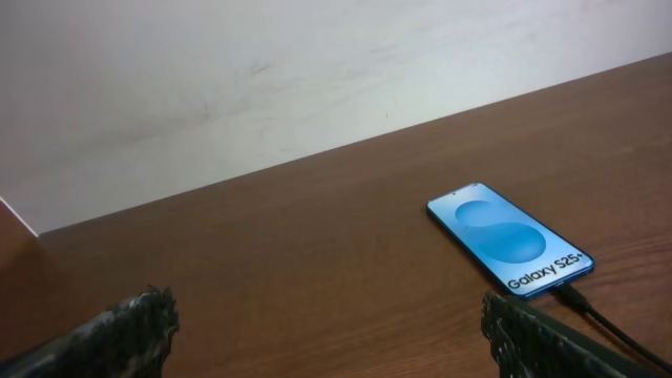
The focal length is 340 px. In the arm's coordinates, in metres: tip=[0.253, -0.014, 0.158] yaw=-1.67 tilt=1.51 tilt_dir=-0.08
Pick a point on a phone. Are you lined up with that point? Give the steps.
Phone: at (530, 258)
Going straight down, the gripper lands: below the image
Gap right in the image ≈ 0.129 m
Gap up in the image ≈ 0.161 m
Image right, in the arm's axes = (cos(yaw), sin(yaw)) = (cos(-1.67), sin(-1.67)) = (-0.099, -0.995)
Image up, in the arm's axes = (-sin(yaw), cos(yaw)) = (0.995, -0.099)
Move = gap right × image right + gap up × image up = 0.129 × (-0.099, -0.995) + 0.161 × (0.995, -0.099) = (0.147, -0.144) m
Target = tip + move = (0.253, -0.014) + (0.147, -0.144) = (0.400, -0.158) m
Length of the move = √(0.147² + (-0.144)²) = 0.206 m
Lined up (within 0.02 m)? 0.206 ≥ 0.02, so no
